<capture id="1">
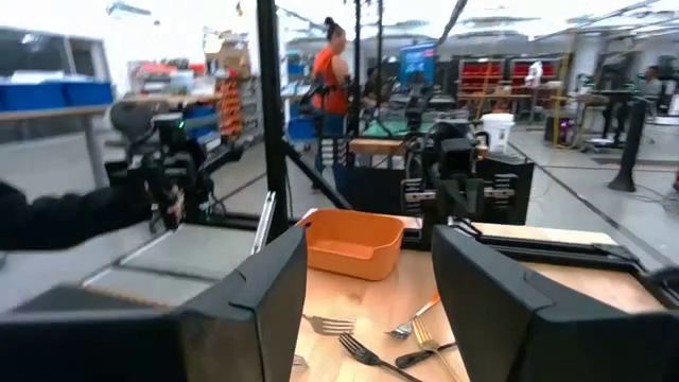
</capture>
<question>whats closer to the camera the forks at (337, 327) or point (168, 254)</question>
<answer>the forks at (337, 327)</answer>
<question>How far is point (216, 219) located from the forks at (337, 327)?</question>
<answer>51 cm</answer>
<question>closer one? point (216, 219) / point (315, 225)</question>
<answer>point (315, 225)</answer>
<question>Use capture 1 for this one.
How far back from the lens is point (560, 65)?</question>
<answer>446 cm</answer>
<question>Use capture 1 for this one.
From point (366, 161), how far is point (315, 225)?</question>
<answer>134 cm</answer>
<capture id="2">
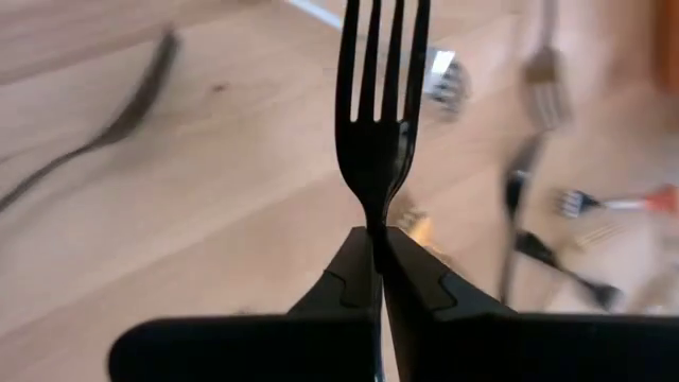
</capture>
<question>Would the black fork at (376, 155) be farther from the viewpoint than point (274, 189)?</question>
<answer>no</answer>
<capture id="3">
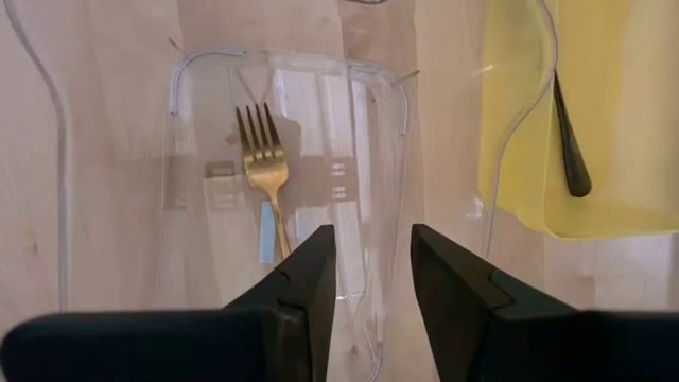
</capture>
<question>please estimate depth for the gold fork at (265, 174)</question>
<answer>20 cm</answer>
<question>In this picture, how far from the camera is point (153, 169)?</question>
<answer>20 cm</answer>
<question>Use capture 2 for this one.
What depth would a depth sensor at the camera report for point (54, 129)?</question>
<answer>15 cm</answer>
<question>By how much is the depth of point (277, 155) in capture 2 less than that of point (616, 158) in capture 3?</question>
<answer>7 cm</answer>
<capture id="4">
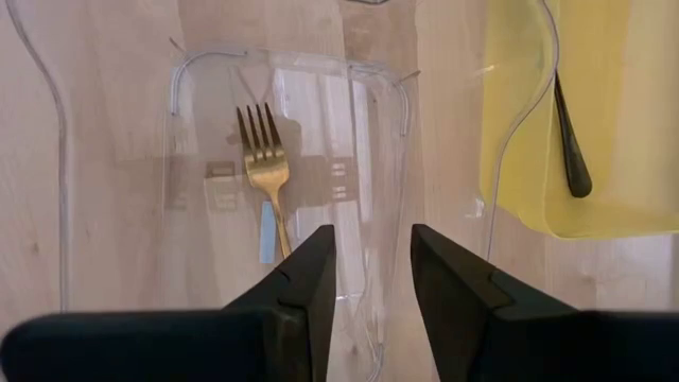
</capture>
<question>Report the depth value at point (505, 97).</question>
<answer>22 cm</answer>
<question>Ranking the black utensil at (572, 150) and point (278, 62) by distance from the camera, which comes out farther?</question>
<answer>the black utensil at (572, 150)</answer>
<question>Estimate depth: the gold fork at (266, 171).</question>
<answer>20 cm</answer>
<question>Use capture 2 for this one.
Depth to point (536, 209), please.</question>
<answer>28 cm</answer>
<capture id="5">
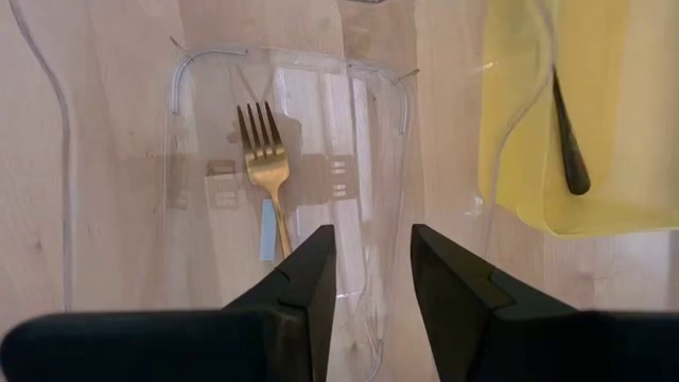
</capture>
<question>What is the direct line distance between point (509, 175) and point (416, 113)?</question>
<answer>8 cm</answer>
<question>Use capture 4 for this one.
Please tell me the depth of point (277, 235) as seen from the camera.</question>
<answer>22 cm</answer>
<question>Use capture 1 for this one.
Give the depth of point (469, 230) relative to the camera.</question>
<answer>77 cm</answer>
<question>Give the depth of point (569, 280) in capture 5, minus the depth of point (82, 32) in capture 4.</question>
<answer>8 cm</answer>
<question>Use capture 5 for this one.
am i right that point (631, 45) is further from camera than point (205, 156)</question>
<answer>yes</answer>
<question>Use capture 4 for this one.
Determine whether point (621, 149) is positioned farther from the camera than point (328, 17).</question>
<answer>yes</answer>
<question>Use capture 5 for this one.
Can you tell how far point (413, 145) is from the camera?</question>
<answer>23 cm</answer>
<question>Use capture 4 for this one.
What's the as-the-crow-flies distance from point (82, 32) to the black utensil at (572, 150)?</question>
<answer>32 cm</answer>
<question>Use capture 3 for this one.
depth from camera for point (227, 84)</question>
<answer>20 cm</answer>
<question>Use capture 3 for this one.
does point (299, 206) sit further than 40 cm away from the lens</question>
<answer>no</answer>
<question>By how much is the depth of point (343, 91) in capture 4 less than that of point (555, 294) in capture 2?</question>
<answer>10 cm</answer>
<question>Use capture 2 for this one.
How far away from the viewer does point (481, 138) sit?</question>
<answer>24 cm</answer>
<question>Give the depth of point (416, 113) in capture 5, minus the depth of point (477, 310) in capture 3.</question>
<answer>16 cm</answer>
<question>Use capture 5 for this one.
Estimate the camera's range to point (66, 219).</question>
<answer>20 cm</answer>
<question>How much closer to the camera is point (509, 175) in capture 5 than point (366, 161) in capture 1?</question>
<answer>184 cm</answer>
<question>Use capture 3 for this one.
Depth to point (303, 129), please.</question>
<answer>21 cm</answer>
